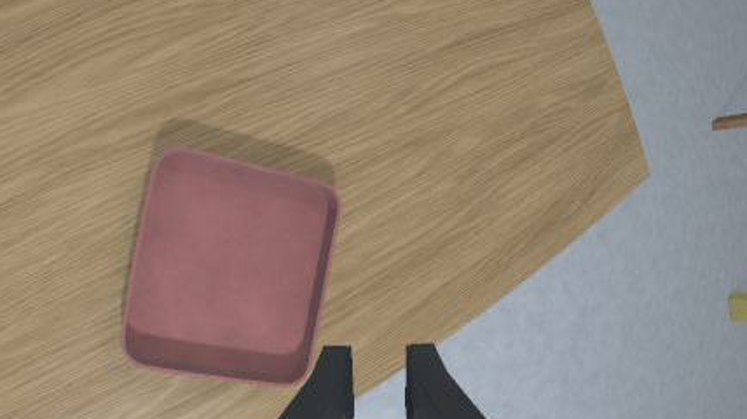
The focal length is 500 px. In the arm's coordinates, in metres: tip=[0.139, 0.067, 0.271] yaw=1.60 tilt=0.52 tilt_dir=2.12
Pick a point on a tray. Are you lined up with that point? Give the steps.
Tray: pixel (229, 271)
Where the gripper would land: (220, 270)
Gap right in the picture ~ 0.008 m
Gap up in the picture ~ -0.001 m
Picture right, in the arm's axes = (cos(yaw), sin(yaw)) = (cos(1.60), sin(1.60)) = (-0.029, 1.000)
Picture up, in the arm's axes = (-sin(yaw), cos(yaw)) = (-1.000, -0.029)
Move = gap right * picture right + gap up * picture up = 0.008 * (-0.029, 1.000) + (-0.001) * (-1.000, -0.029) = (0.001, 0.008) m
Goal = tip + move = (0.139, 0.067) + (0.001, 0.008) = (0.140, 0.075) m
Length of the move = sqrt(0.001**2 + 0.008**2) = 0.008 m
Lined up (within 0.02 m)? 0.008 < 0.02, so yes
